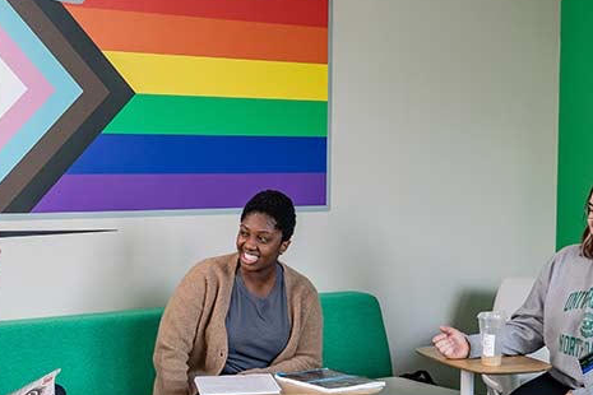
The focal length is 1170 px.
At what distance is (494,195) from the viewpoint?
5.59 metres

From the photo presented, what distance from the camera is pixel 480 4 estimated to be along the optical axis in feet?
18.1

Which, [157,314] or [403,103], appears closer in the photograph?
[157,314]

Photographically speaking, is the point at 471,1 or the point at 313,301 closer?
the point at 313,301

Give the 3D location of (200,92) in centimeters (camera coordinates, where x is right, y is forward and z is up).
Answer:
(-37, 460, 41)

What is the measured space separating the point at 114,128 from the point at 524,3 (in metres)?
2.30

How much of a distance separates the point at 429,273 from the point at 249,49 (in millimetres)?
1388

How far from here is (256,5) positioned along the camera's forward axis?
4750mm

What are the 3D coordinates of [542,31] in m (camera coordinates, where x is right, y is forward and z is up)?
(1.20, 5.73, 0.81)

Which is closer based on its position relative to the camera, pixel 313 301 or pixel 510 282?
pixel 313 301

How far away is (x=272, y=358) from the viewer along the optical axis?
405cm

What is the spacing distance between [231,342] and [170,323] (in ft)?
0.75

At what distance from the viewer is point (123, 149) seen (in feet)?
14.5

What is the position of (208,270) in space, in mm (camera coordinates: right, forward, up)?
(-298, 3962, -249)

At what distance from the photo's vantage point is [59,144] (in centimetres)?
427

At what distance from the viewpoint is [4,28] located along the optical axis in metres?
4.15

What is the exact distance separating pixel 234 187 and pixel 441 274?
1218 millimetres

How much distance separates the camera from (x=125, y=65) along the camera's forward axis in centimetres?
439

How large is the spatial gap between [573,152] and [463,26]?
0.86m

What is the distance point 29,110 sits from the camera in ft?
13.8

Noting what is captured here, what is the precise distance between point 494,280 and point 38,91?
2.46m
